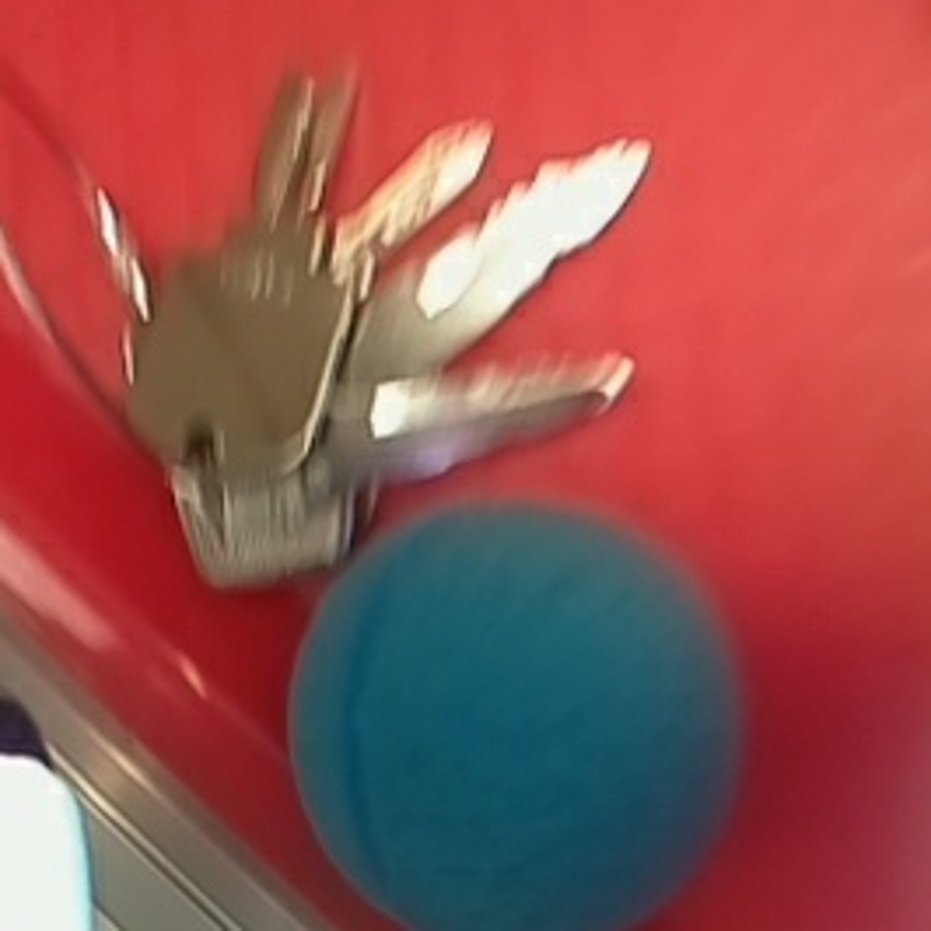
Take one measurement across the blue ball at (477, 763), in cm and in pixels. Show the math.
Real size ≈ 3.8 cm
Edge pixels: (357, 885), (673, 568)
Size in pixels = √((673 − 357)² + (885 − 568)²) = 448 px
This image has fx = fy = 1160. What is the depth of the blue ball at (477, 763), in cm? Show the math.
Distance = focal length × real size ÷ size in pixels = 1160 × 3.8 ÷ 448 = 9.8 cm
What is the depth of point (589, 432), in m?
0.129
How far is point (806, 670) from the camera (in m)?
0.122
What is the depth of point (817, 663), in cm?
12.2
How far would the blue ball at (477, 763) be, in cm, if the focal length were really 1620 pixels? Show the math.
Distance = focal length × real size ÷ size in pixels = 1620 × 3.8 ÷ 448 = 13.7 cm
